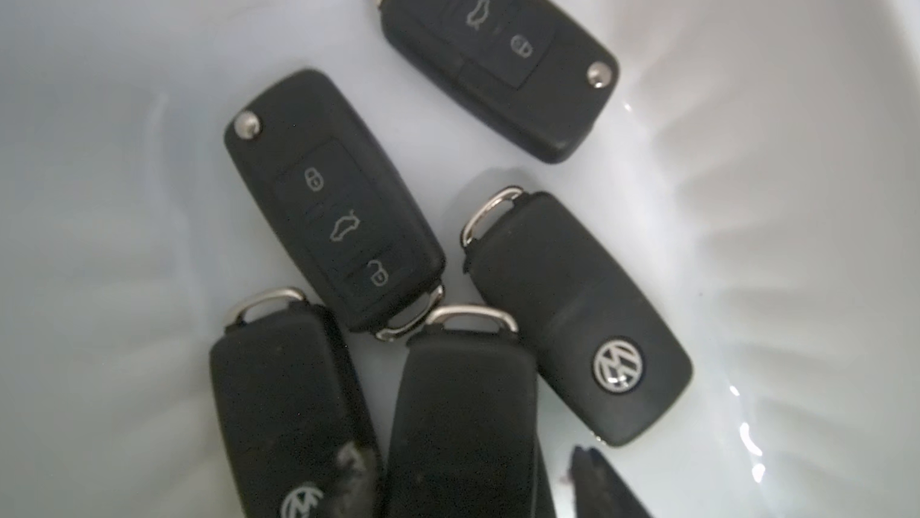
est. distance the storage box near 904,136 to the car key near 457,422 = 0.095 metres.
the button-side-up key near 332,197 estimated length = 0.063 metres.
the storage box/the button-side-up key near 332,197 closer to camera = The storage box.
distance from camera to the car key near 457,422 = 0.091 metres.
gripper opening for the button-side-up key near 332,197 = 0.033 metres.
